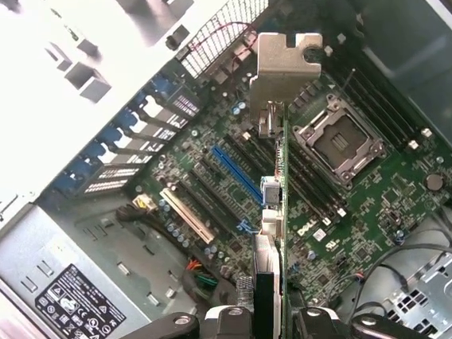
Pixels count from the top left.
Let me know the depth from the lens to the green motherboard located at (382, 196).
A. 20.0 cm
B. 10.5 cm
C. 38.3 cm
C. 38.3 cm
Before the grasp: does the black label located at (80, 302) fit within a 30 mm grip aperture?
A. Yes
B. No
B. No
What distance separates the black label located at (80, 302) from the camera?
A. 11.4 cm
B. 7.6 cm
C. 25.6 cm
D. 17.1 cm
C. 25.6 cm
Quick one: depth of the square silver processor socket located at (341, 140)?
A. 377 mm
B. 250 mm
A. 377 mm
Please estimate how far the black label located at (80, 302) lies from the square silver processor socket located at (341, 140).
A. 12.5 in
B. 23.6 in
A. 12.5 in
